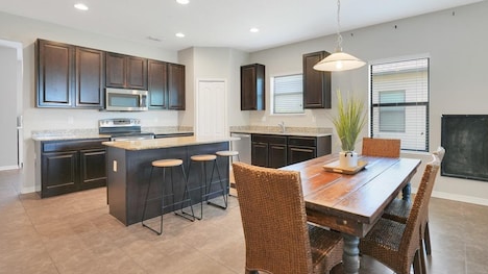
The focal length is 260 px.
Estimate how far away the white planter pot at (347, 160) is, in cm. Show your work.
Endpoints: (338, 159), (358, 159)
True size ≈ 17.0 cm
Apparent size = 358 − 338 = 20 px
Depth = focal length × true size / apparent size = 260 × 17.0 / 20 = 221.0 cm
